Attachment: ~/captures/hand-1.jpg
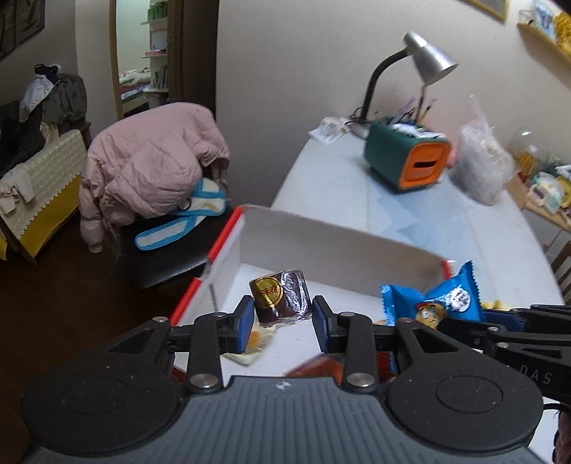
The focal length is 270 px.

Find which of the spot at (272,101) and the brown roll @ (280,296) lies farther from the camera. spot at (272,101)
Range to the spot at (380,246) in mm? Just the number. 313
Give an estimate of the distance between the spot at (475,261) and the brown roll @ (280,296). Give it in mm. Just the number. 505
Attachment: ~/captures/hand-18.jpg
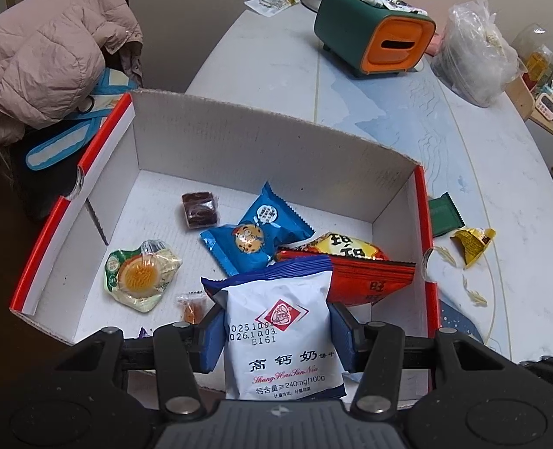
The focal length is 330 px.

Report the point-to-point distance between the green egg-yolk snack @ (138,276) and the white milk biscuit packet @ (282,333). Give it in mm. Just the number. 160
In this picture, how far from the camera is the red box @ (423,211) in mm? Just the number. 250
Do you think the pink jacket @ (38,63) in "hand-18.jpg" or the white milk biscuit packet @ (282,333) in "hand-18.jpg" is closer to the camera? white milk biscuit packet
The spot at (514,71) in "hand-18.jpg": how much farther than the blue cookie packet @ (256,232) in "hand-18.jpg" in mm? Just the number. 244
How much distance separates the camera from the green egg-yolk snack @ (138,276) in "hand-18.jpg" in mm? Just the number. 243
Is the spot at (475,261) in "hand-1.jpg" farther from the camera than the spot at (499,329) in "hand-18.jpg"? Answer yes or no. Yes.
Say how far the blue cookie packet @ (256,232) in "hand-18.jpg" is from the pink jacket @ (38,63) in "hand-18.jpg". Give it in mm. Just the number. 692
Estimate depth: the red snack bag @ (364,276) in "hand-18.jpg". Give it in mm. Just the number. 241
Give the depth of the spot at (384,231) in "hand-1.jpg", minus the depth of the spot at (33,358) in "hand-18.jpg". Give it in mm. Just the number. -262
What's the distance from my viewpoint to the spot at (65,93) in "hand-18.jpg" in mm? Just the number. 580
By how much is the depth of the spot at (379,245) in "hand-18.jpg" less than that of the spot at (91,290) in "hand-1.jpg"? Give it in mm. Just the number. 718
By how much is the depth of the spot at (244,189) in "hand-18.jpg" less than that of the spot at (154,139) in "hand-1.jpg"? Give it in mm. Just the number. 415
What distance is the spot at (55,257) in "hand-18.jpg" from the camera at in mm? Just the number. 184
